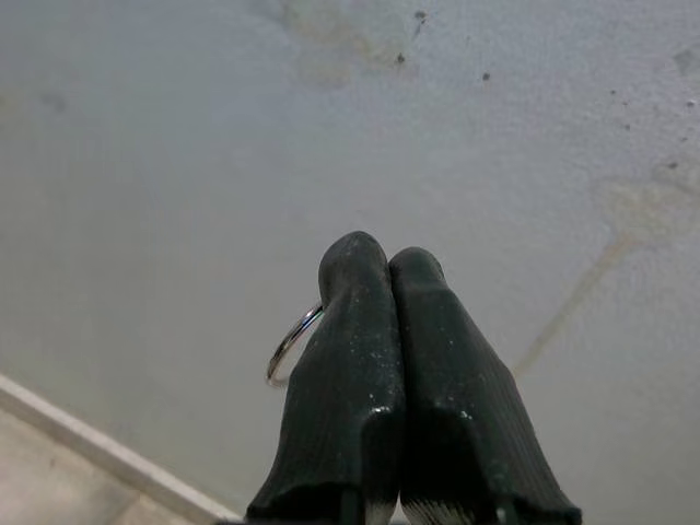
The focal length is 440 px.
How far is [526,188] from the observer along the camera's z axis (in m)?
0.299

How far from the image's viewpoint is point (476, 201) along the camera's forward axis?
31.5 centimetres

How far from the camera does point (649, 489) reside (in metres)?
0.380

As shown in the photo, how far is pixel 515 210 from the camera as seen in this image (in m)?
0.309

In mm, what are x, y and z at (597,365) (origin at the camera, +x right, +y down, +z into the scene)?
(192, 83, 343)

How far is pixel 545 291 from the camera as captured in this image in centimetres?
32.9

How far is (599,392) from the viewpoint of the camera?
35.3 centimetres

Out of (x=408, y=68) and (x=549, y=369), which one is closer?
(x=408, y=68)

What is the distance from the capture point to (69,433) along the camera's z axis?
785 millimetres

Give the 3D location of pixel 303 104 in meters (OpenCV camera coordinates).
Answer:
(-0.035, -0.115, 0.328)

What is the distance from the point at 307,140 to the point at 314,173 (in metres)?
0.026

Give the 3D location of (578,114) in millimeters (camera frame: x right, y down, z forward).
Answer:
(138, -88, 267)

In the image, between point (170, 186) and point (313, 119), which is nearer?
point (313, 119)

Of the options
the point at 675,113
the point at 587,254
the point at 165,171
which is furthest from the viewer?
the point at 165,171

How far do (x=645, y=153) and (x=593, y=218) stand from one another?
49mm

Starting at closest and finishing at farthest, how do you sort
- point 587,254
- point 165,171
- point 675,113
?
1. point 675,113
2. point 587,254
3. point 165,171

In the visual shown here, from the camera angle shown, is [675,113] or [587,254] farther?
[587,254]

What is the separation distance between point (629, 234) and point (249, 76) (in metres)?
0.289

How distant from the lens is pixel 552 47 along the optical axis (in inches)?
10.07

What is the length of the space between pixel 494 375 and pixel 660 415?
0.373 metres

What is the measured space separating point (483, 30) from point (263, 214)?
0.223 meters

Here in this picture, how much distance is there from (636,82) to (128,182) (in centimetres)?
42.1

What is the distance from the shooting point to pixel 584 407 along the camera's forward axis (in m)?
0.365
